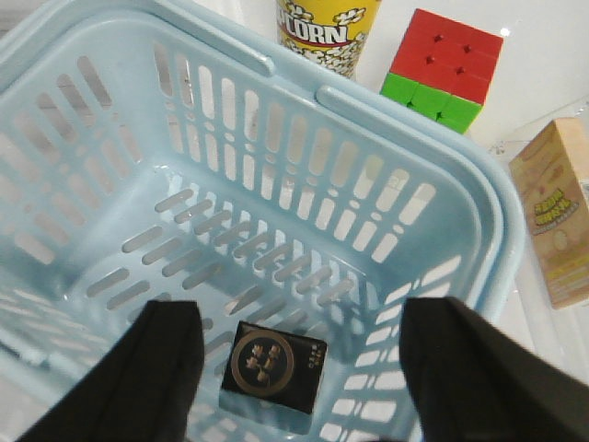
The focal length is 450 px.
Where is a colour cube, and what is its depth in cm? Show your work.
Position in the image: (443, 68)
Opposite edges: (400, 49), (488, 88)
Apparent span = √((488 - 400)² + (88 - 49)²) = 96 px
Real span ≈ 8.6 cm
Depth = focal length · real span / apparent span = 450 · 8.6 / 96 = 40.3 cm
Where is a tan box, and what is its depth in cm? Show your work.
Position in the image: (550, 169)
Opposite edges: (549, 124), (549, 291)
Apparent span = 291 - 124 = 167 px
Real span ≈ 15.0 cm
Depth = focal length · real span / apparent span = 450 · 15.0 / 167 = 40.4 cm
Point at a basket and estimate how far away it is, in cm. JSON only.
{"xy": [185, 161], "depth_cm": 43.4}
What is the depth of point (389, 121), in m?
0.267
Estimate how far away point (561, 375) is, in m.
0.078
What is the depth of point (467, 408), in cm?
7.8
